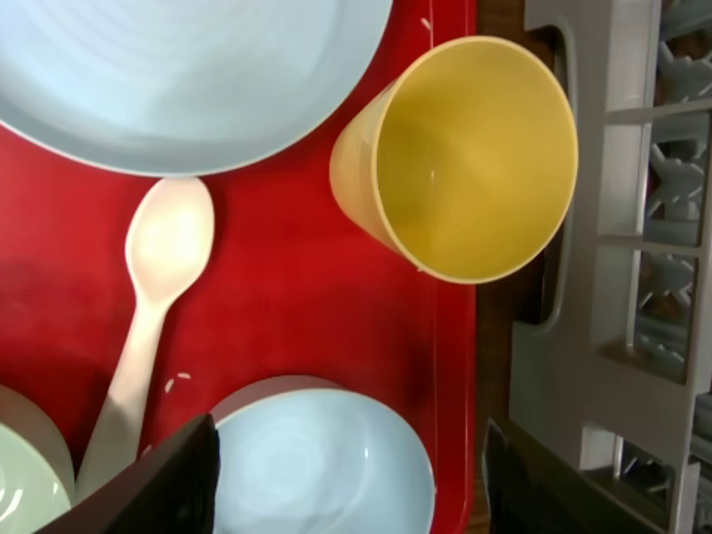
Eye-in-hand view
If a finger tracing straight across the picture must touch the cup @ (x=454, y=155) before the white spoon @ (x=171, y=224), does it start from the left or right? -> right
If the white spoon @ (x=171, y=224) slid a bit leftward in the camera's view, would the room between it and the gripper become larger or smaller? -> larger
